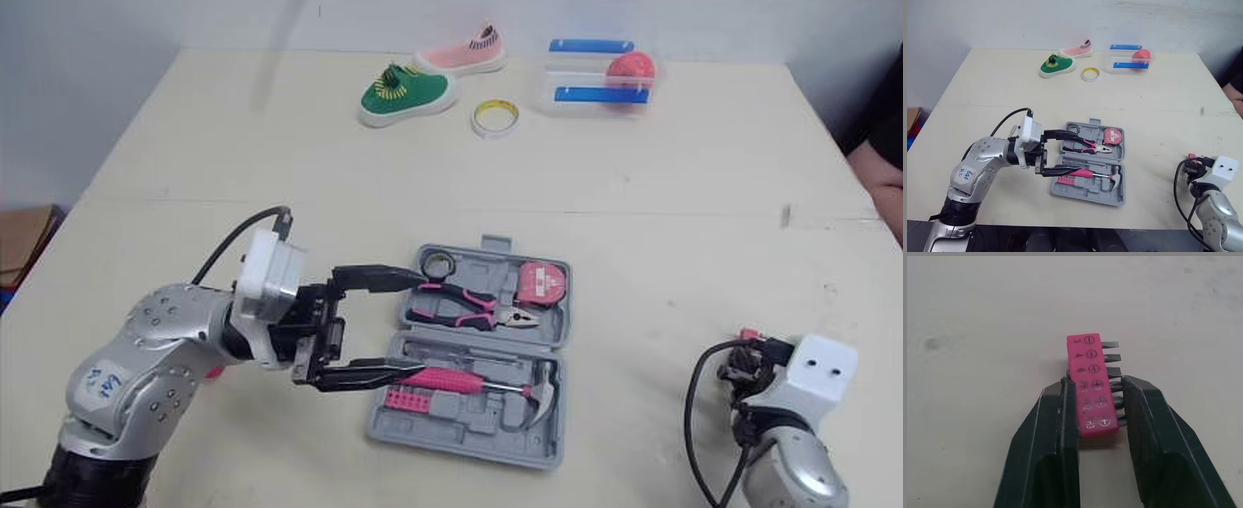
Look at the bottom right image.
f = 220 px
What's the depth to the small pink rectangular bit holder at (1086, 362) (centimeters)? 10.0 cm
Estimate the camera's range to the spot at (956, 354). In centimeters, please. 13.1 cm
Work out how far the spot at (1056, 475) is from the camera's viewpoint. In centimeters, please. 6.1 cm
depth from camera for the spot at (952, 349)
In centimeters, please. 13.4 cm
